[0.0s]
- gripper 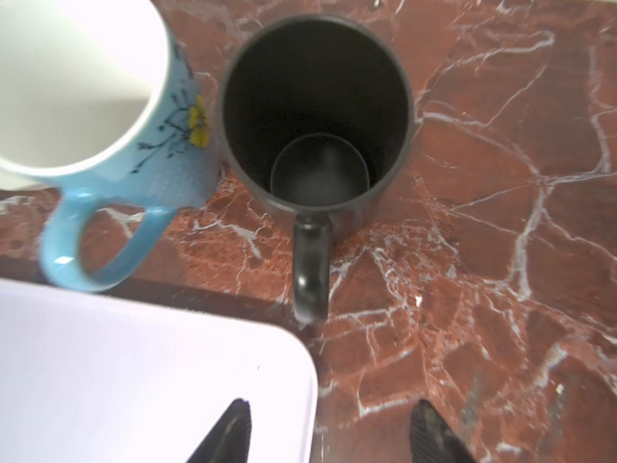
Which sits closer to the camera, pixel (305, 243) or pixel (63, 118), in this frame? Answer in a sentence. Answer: Pixel (305, 243) is nearer.
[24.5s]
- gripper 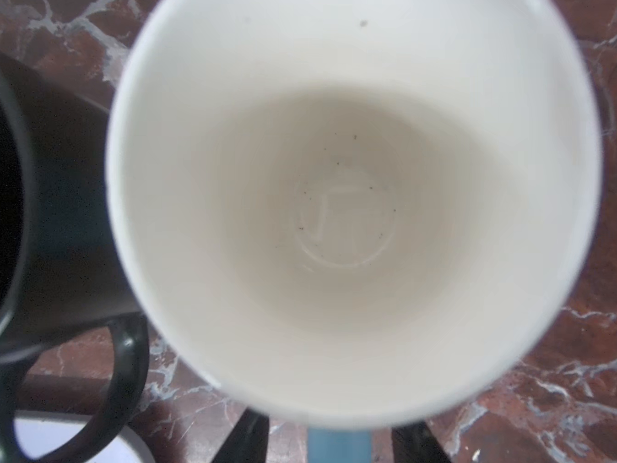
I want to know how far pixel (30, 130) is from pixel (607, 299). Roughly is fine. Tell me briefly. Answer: roughly 0.22 m
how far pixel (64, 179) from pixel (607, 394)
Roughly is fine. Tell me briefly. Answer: Roughly 0.23 m in a straight line.
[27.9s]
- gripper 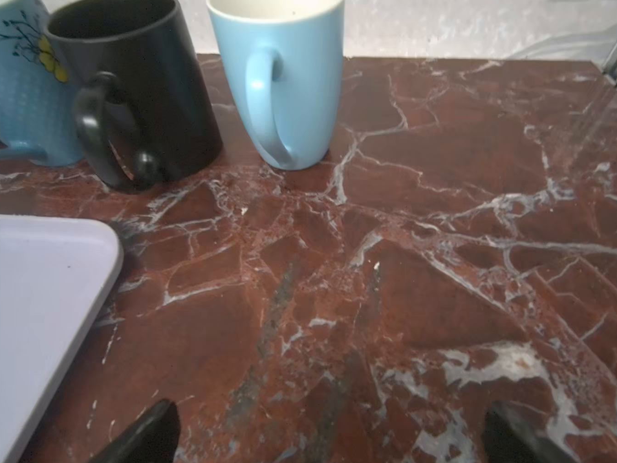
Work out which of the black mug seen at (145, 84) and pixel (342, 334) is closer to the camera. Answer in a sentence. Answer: I'd say pixel (342, 334).
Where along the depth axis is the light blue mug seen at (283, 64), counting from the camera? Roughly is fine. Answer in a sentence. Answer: It's about 0.18 m away.
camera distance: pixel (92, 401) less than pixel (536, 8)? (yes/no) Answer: yes
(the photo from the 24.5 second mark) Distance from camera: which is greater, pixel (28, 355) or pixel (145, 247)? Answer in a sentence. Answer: Pixel (28, 355) is further.
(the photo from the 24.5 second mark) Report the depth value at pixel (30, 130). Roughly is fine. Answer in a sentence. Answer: It's 0.07 m away.
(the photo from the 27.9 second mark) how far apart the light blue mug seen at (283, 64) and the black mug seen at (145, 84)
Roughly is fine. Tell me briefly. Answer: Looks like 0.09 m.
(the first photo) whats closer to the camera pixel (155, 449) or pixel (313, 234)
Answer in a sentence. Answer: It looks like pixel (313, 234) is nearer.
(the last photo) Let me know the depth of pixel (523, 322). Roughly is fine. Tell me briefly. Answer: About 0.16 m from the camera.
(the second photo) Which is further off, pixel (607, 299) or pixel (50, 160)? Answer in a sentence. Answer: My answer is pixel (607, 299).
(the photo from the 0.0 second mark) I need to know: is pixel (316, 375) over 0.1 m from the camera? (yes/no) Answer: yes
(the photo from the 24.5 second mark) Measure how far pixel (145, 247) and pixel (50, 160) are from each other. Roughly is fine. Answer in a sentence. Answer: I'd say 0.03 m.
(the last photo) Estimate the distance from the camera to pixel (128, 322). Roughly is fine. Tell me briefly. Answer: 0.18 m, roughly.
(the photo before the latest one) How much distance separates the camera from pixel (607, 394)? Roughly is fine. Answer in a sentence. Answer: It's roughly 0.14 m from the lens.
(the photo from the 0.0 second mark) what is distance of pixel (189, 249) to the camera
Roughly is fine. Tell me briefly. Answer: Approximately 0.22 m.
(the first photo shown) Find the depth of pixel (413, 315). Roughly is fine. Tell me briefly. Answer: Maybe 0.20 m.
